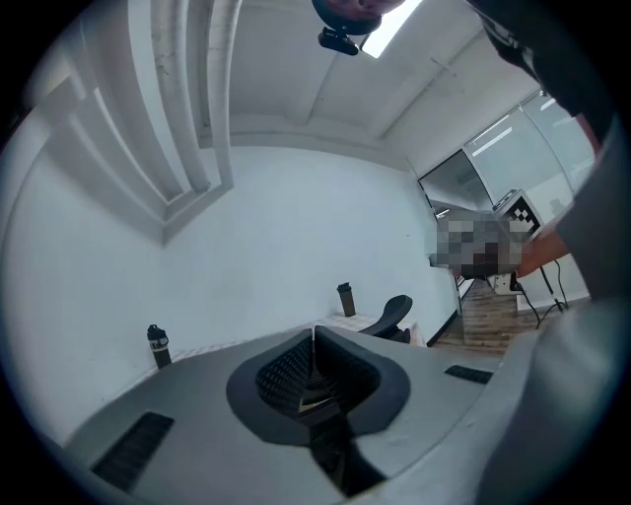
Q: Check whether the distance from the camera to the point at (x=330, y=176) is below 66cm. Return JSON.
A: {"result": false}
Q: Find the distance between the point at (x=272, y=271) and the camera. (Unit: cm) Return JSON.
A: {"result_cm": 104.2}
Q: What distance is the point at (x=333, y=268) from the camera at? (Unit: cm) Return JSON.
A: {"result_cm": 121.5}
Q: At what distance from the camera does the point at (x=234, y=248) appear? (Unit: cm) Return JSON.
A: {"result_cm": 98.9}
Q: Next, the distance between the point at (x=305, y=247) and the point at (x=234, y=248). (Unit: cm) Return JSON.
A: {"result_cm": 53.6}
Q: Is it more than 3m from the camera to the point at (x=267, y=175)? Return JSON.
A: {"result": false}
